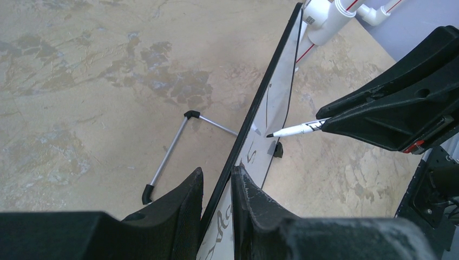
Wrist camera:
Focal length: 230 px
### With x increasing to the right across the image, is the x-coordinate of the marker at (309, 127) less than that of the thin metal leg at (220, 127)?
no

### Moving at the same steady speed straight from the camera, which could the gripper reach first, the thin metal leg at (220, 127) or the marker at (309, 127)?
the marker

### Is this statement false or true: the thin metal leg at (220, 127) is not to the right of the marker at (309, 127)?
true

